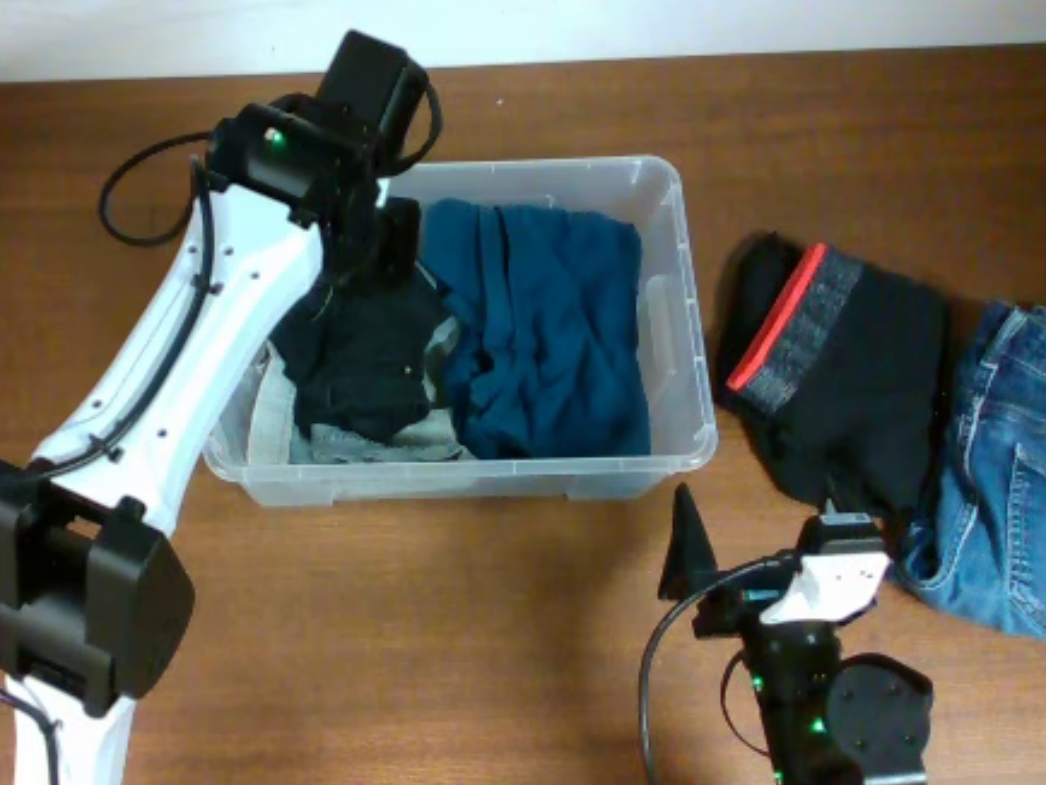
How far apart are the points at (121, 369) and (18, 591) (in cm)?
11.3
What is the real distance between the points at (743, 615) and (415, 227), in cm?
33.2
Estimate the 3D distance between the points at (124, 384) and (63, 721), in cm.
18.5
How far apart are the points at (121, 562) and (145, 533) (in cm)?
1.6
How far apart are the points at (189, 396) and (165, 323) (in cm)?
3.8
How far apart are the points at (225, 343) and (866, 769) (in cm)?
40.6
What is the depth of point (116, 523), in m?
0.475
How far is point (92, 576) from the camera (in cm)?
47.8
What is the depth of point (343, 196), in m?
0.575
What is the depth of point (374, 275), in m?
0.738
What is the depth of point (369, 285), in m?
0.738
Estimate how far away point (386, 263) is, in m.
0.738
